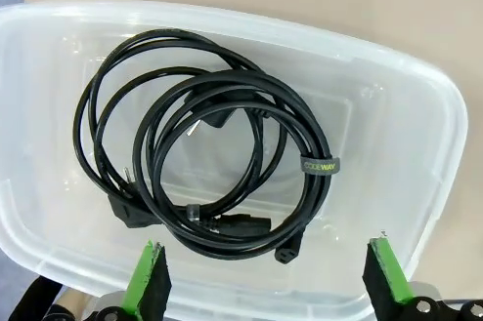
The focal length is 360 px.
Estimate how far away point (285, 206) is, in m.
0.34
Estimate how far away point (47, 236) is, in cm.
26.8
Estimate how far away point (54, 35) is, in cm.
25.6
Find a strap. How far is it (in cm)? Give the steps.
Position in the image: (319, 164)
Endpoints: (301, 166), (339, 166)
Size in the image = 339 - 301 = 38 px
True size ≈ 2.9 cm
Distance = focal length · true size / size in the image = 360 · 2.9 / 38 = 27.5 cm
